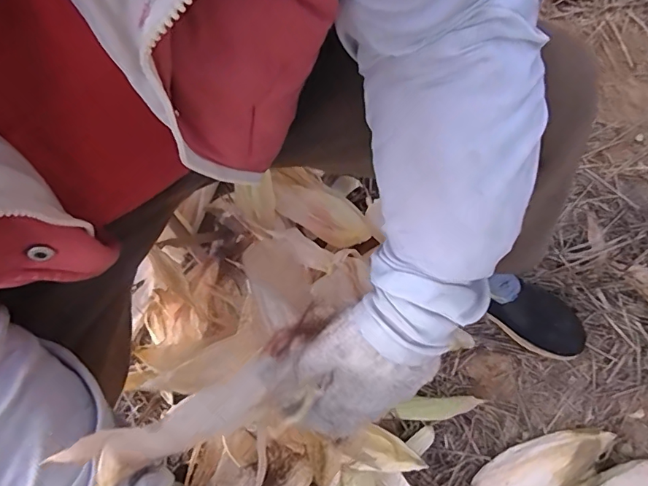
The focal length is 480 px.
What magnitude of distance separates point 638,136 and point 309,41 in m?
0.870

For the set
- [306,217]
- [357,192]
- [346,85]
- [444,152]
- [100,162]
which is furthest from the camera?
[357,192]

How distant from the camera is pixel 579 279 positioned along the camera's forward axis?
0.760 meters

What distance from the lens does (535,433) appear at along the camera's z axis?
75.2 centimetres

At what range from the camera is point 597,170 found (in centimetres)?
85.3

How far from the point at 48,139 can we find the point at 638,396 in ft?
2.764

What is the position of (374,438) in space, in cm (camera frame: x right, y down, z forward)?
(6.0, 22.9, 55.5)

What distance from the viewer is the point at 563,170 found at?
46.0 centimetres

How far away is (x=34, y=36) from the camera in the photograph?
8.12 inches

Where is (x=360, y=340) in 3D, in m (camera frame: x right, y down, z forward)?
(0.027, 0.072, 0.352)

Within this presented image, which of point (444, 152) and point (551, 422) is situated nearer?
point (444, 152)

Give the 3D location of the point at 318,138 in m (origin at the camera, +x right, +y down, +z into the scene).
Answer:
(-0.005, -0.105, 0.486)

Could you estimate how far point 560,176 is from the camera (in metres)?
0.466

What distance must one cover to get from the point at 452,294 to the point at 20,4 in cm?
28.3

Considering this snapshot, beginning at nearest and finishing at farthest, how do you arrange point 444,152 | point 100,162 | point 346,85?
point 100,162 → point 444,152 → point 346,85

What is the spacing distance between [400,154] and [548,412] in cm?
61.3

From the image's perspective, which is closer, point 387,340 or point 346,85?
point 387,340

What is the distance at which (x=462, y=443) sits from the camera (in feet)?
2.499

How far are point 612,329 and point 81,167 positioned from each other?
0.785 metres

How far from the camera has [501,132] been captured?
12.28 inches

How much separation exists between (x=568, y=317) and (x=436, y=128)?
565 mm

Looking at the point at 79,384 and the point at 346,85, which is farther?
the point at 346,85

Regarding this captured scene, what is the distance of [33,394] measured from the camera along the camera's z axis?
0.293 meters
